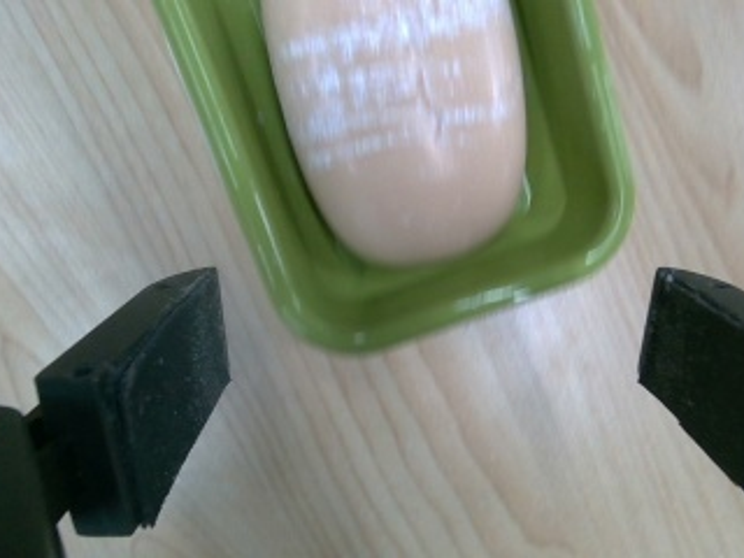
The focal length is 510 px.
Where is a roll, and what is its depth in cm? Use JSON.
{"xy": [403, 129], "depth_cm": 10.9}
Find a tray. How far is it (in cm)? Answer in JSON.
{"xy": [310, 289], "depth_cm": 11.5}
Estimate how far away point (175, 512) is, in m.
0.164
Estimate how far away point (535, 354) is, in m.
0.166
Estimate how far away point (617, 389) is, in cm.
17.2
